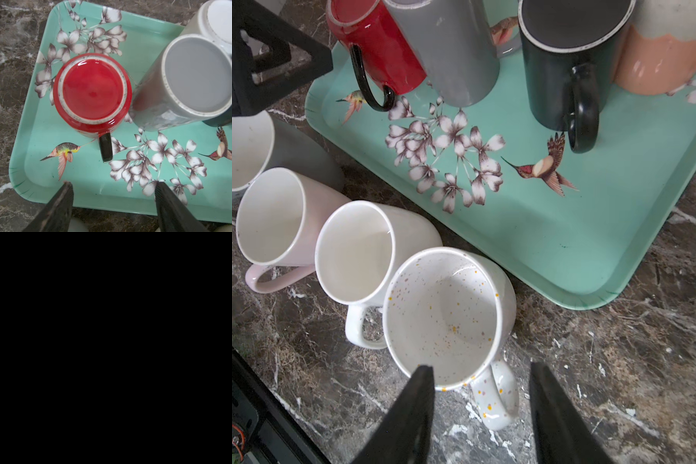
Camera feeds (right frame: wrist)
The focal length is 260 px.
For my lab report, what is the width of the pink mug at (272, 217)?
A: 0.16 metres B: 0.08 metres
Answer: B
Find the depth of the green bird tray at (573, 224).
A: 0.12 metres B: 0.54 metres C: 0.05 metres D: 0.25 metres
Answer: D
